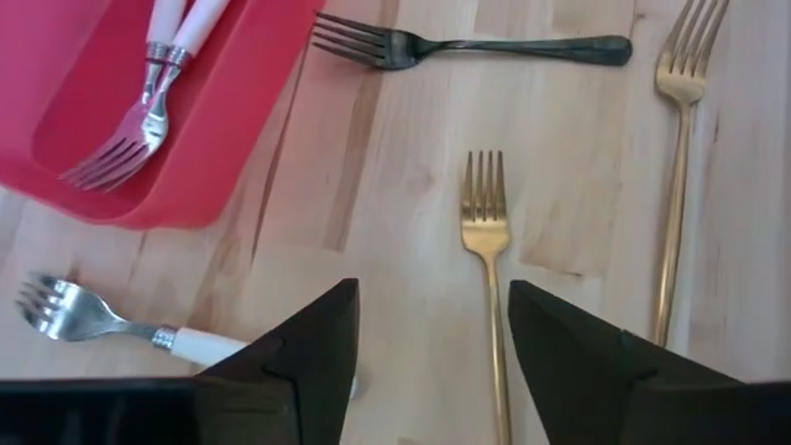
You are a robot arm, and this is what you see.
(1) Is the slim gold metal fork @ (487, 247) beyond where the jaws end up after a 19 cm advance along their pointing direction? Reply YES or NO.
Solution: NO
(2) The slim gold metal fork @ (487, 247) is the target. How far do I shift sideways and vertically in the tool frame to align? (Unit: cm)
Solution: right: 3.4 / down: 2.4
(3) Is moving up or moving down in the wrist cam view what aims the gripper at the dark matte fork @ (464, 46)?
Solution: up
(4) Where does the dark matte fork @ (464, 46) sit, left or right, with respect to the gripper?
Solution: right
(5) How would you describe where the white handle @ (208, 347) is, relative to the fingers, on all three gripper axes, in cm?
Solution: left: 9.8 / down: 5.9 / forward: 5.5
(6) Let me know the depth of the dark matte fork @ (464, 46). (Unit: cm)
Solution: 22.0
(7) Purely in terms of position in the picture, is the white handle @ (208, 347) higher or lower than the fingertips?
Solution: lower
